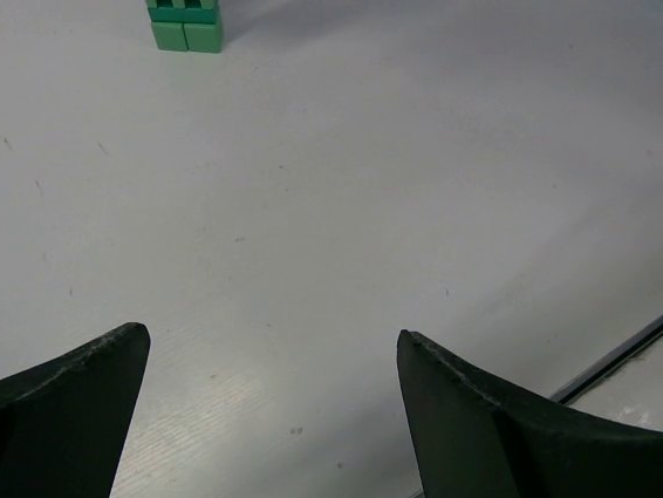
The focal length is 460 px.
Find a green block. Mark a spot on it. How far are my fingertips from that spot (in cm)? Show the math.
Where the fingertips would meet: at (269, 337), depth ~ 14.9 cm
Green block: at (169, 34), depth ~ 42.3 cm
Forward = object depth - fingertip depth = 42.3 - 14.9 = 27.4 cm
Right of the fingertips ~ -10.4 cm
Down from the fingertips ~ -24.9 cm
Distance = sqrt(forward**2 + right**2 + down**2) = sqrt(27.4**2 + (-10.4)**2 + (-24.9)**2) = 38.5 cm
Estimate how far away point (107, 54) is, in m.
0.438
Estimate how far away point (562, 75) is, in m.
0.443
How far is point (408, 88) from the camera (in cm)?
43.4
